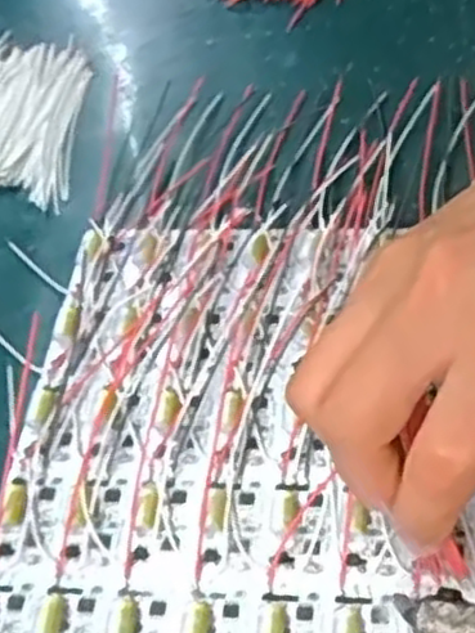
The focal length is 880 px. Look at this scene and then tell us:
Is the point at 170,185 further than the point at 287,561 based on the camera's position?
Yes

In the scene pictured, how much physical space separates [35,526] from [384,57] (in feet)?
0.826

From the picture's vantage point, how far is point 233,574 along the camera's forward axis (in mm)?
281

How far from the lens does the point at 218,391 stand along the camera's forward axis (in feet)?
1.032

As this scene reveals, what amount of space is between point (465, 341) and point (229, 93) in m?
0.222

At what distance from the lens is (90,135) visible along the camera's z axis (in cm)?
40.1

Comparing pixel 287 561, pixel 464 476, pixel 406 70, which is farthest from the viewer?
pixel 406 70

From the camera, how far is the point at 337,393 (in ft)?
0.791

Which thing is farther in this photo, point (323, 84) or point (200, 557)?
point (323, 84)

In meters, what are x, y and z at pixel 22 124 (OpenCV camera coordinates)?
(-0.095, -0.088, 0.409)

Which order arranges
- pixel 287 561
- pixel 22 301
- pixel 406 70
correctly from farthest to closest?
1. pixel 406 70
2. pixel 22 301
3. pixel 287 561

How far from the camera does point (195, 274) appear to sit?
340 mm

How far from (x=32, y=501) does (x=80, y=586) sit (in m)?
0.034

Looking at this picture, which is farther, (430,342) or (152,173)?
(152,173)

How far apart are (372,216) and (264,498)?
11.9 cm

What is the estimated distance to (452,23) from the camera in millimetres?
407

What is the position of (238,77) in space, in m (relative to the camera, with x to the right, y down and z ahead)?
(0.001, -0.112, 0.407)

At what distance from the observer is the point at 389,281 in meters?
0.239

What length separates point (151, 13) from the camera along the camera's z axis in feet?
1.455

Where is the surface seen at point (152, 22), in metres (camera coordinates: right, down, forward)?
(-0.042, -0.148, 0.440)

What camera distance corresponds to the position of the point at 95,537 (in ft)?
0.967

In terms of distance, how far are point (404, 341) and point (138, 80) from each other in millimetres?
238

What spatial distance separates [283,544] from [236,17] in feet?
0.890
